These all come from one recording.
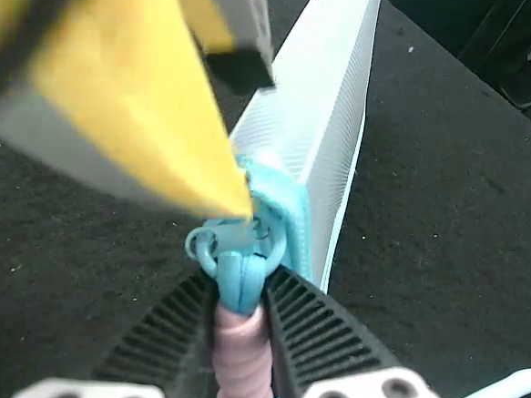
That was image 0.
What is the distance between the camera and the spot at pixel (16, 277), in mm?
181 millimetres

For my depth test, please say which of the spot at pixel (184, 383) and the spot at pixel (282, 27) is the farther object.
The spot at pixel (282, 27)

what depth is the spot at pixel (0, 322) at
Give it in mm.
170 millimetres

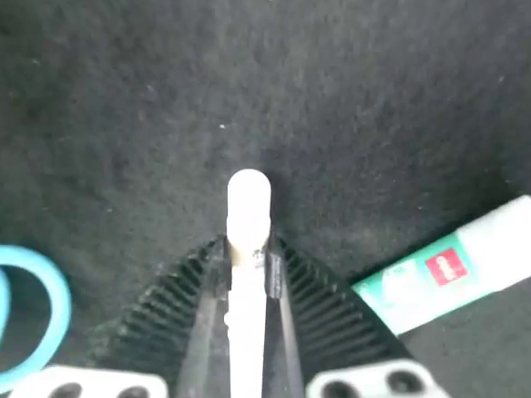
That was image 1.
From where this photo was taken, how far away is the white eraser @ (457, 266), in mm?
118 millimetres

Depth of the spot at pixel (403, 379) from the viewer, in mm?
77 millimetres

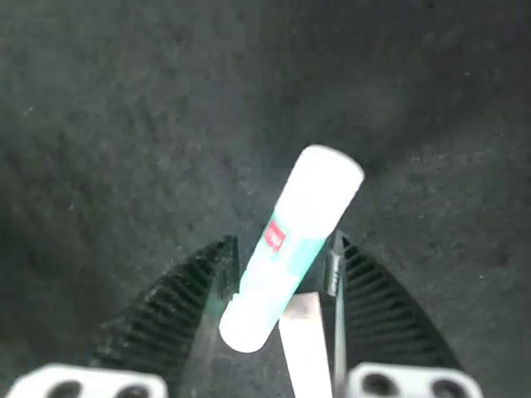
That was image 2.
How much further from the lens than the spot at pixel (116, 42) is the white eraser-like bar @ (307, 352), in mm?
52 millimetres

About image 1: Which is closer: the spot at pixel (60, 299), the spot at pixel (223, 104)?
The spot at pixel (223, 104)

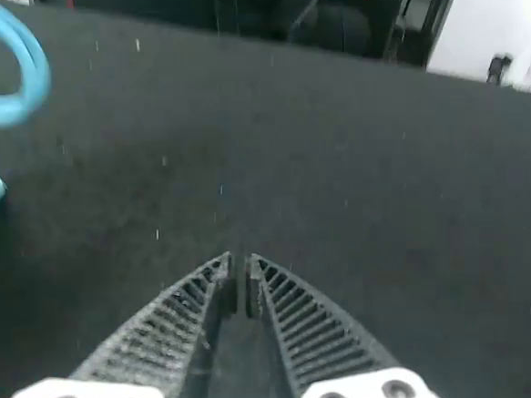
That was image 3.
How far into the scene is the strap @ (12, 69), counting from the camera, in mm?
359 millimetres

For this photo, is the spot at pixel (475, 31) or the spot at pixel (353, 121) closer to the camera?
The spot at pixel (353, 121)

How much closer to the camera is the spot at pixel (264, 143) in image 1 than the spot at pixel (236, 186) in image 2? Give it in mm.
24 millimetres

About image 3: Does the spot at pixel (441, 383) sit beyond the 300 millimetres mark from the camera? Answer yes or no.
No

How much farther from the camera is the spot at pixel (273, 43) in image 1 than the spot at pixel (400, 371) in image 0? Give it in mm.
24 millimetres

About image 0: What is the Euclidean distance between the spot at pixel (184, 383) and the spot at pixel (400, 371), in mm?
42 millimetres

